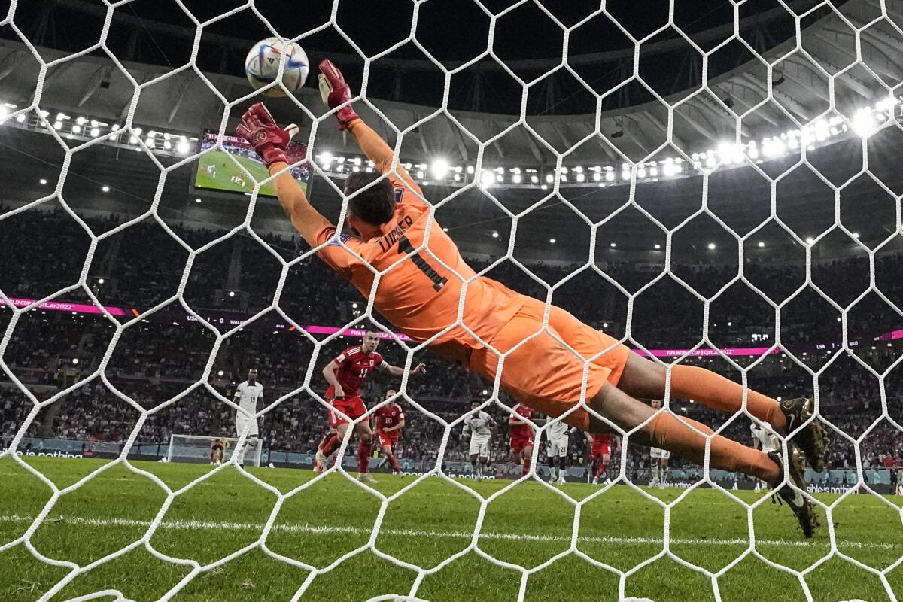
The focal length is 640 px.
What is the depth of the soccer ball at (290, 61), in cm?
269.3
